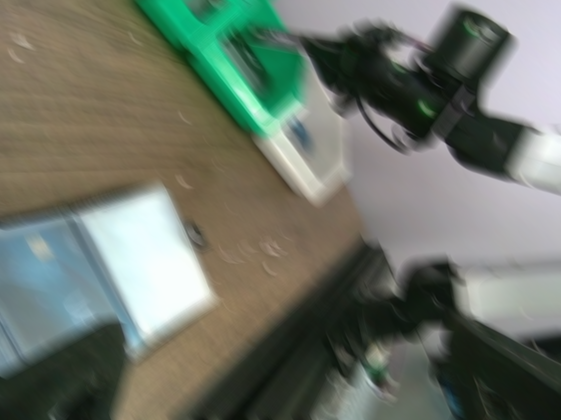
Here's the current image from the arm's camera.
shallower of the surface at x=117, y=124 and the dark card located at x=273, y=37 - The surface at x=117, y=124
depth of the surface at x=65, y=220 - 19.8 centimeters
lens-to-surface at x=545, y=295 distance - 36.8 centimeters
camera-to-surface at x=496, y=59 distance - 34.2 centimeters
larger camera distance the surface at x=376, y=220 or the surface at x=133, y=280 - The surface at x=376, y=220
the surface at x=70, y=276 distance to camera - 18.8 centimeters
